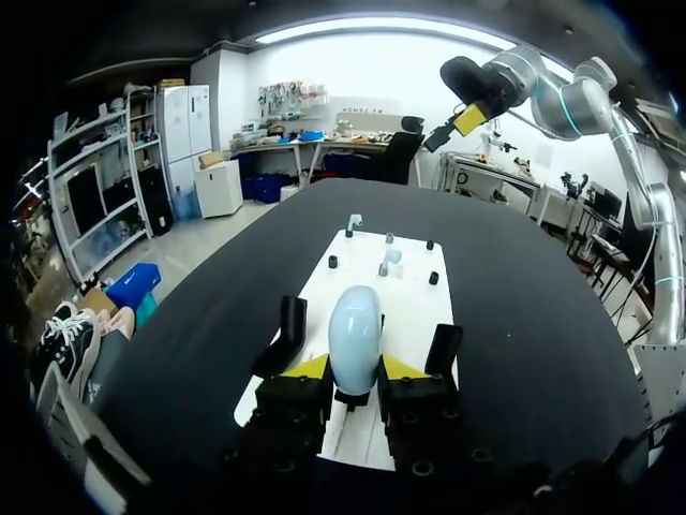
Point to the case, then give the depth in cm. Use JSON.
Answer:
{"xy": [354, 338], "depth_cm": 8.6}

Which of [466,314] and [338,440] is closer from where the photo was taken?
[338,440]

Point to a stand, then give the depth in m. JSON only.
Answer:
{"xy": [291, 330], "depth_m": 0.163}

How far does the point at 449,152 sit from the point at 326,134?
1.66 metres

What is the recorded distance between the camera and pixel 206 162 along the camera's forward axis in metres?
1.94

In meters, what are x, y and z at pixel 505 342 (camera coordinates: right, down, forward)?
(0.154, 0.076, 0.193)

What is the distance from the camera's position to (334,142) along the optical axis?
7.656 ft

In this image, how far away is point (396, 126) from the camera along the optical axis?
8.149 feet

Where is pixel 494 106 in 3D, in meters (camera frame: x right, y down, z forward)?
(0.176, -0.211, 0.195)

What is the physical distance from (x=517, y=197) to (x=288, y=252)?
3.33m

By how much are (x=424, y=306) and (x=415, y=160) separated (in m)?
2.65

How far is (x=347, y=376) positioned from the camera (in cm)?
9.1

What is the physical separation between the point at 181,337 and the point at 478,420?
28.8cm

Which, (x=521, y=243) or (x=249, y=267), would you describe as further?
(x=521, y=243)

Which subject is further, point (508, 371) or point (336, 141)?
point (336, 141)

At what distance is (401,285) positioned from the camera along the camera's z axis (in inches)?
9.81

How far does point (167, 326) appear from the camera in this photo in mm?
183

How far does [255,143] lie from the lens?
8.455ft

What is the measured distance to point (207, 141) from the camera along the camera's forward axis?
7.674ft
